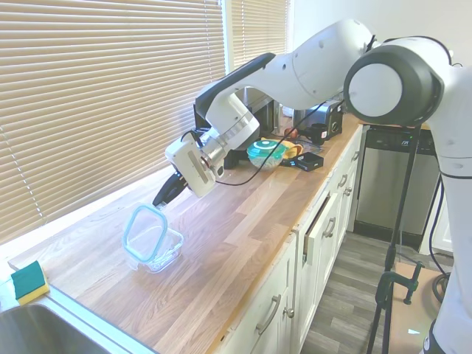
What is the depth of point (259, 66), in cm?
56.1
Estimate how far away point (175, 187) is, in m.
0.754
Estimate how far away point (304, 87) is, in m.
0.512
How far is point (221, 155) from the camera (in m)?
0.783
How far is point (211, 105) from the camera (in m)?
0.680
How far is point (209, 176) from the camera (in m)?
0.824
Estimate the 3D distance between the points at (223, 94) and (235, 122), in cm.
7.7
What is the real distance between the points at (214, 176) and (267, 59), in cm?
37.1
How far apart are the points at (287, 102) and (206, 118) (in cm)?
22.6
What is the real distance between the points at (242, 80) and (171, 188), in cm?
32.1
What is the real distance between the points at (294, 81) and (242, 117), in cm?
21.0
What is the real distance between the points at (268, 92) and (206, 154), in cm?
25.9
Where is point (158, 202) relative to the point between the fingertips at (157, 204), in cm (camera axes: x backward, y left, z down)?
1.0, -0.4, -0.6
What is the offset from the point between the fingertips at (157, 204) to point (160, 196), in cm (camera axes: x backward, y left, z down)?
0.4, -0.9, -2.1
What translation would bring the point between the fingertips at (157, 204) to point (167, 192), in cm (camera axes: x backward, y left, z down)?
0.7, -2.8, -3.2
